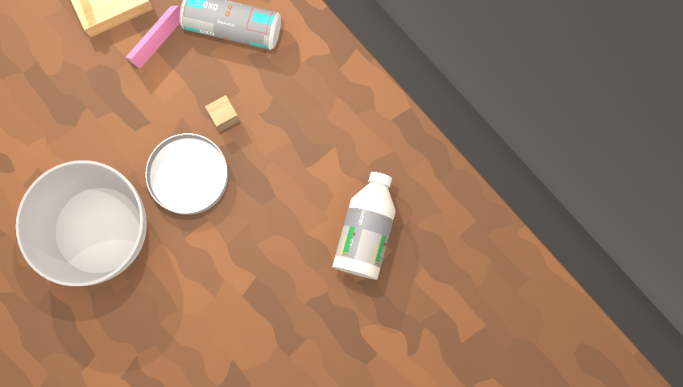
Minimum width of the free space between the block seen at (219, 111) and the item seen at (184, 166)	0.7 inches
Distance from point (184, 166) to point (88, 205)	5.5 inches
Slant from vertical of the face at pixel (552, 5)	0°
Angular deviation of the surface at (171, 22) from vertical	1°
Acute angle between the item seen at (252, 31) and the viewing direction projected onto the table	77°
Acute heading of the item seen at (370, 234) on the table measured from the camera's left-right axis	74°
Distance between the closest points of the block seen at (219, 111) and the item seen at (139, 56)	4.6 inches
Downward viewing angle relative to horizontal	81°
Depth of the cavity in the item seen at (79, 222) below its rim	3.2 inches
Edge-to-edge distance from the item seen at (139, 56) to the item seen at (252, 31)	0.2 inches
